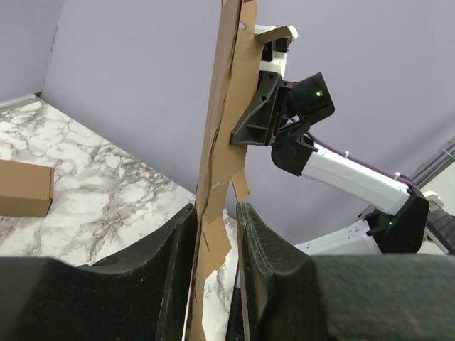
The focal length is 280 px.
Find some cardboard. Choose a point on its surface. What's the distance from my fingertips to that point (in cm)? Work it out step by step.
Where the fingertips would meet: at (216, 208), depth ≈ 14.9 cm
Cardboard: at (25, 182), depth ≈ 51.6 cm
Ahead = object depth − fingertip depth = 51.6 − 14.9 = 36.7 cm
Right of the fingertips ≈ -37.5 cm
Down from the fingertips ≈ -0.2 cm
Distance = √(ahead² + right² + down²) = √(36.7² + (-37.5)² + (-0.2)²) = 52.5 cm
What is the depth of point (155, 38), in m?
0.718
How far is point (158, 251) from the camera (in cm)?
8.2
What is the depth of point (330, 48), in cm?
65.7
